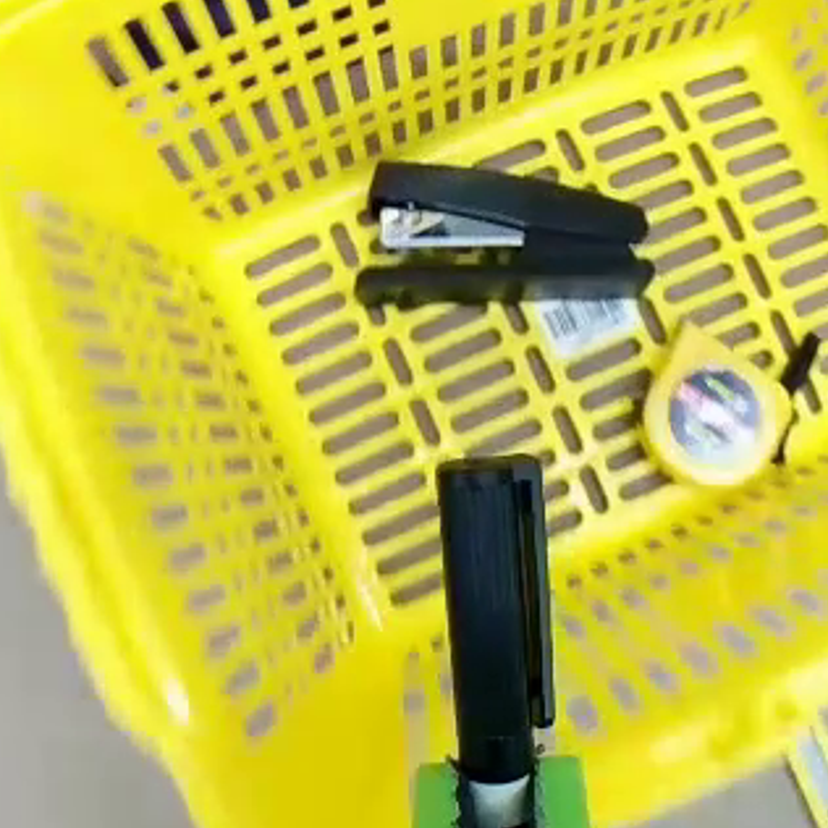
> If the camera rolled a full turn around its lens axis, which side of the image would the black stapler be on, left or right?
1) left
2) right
2)
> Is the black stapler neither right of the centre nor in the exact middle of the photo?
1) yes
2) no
2)
